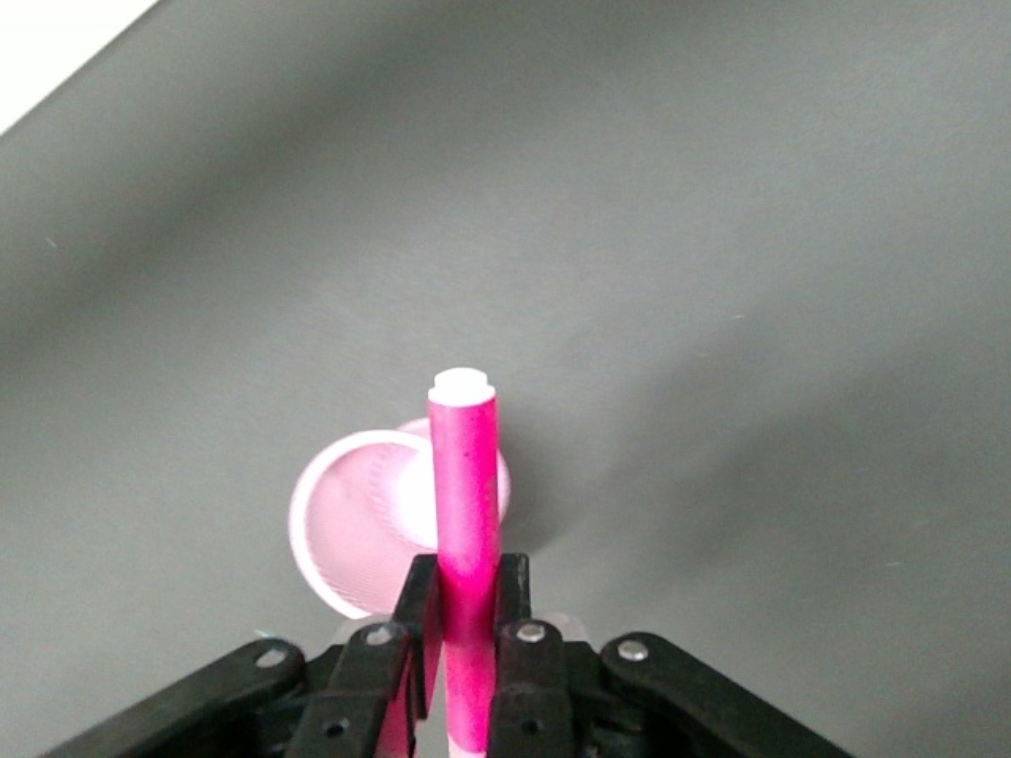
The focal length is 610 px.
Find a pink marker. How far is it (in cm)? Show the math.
Location: (468, 506)
Edges: (439, 564), (500, 561)
Size in the image = sqrt((500 - 439)^2 + (564 - 561)^2) = 61 px
Actual size: about 1.5 cm
Distance = focal length * actual size / size in the image = 610 * 1.5 / 61 = 15.0 cm
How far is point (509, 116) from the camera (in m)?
0.344
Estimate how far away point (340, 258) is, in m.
0.360
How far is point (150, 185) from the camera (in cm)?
37.2
